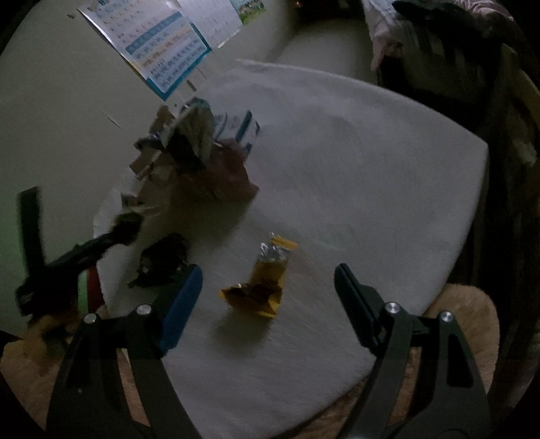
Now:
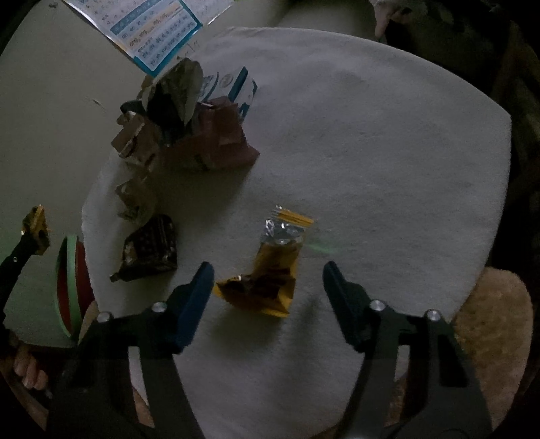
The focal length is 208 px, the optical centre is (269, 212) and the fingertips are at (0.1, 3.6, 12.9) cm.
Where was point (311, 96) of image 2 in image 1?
[305, 138]
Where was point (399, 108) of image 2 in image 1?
[380, 150]
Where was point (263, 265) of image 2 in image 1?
[257, 276]
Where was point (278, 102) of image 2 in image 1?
[277, 142]
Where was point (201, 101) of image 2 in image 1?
[212, 139]
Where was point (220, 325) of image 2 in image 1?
[222, 324]
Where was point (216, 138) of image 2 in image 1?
[225, 175]
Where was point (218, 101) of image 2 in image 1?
[227, 141]
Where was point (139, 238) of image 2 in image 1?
[155, 251]
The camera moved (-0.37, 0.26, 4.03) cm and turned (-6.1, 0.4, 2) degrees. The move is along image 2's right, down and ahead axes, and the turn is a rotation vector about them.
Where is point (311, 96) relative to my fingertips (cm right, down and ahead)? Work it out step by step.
Match in image 1: (305, 138)
Lens distortion: too large to triangulate
Estimated depth ≈ 17.4 cm
Right of the camera ≈ 4.0 cm
Down from the camera ≈ -11.1 cm
From the fingertips = (right, down, depth) - fingertips = (4.0, -11.1, 17.4) - (0.1, 3.6, 12.9) = (3.9, -14.7, 4.5) cm
Between the fingers? no
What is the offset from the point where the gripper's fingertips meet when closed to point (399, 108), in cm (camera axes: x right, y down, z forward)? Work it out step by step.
Match in image 1: (380, 150)
Lens distortion: too large to triangulate
Estimated depth ≈ 13.7 cm
Right of the camera ≈ 11.3 cm
Down from the camera ≈ -9.1 cm
From the fingertips = (right, down, depth) - fingertips = (11.3, -9.1, 13.7) - (0.1, 3.6, 12.9) = (11.2, -12.7, 0.8) cm
Between the fingers? no
